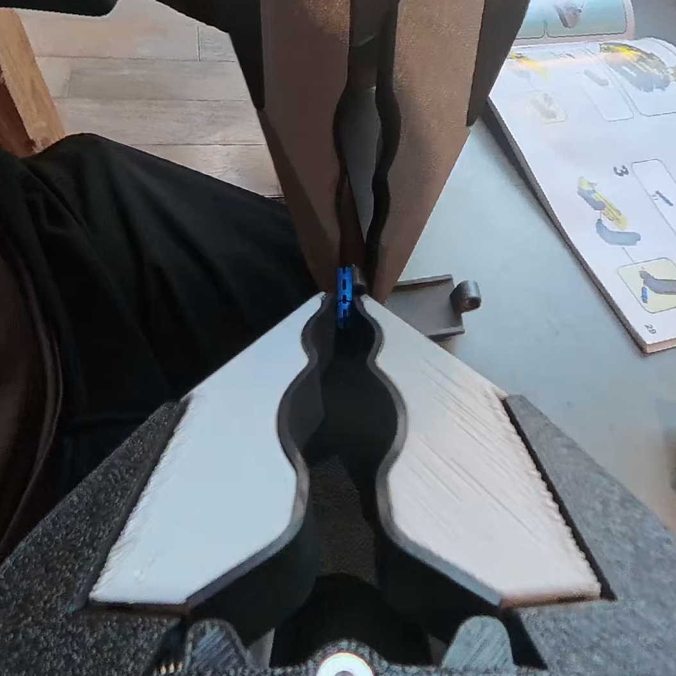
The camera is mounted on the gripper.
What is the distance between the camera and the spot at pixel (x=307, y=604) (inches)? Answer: About 5.4 inches.
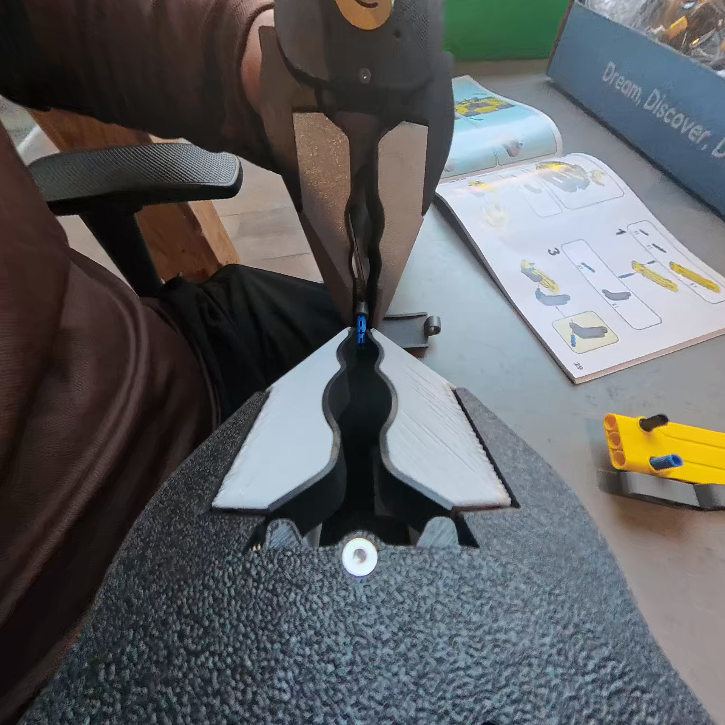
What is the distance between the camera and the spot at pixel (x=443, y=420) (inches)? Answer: About 3.4 inches.
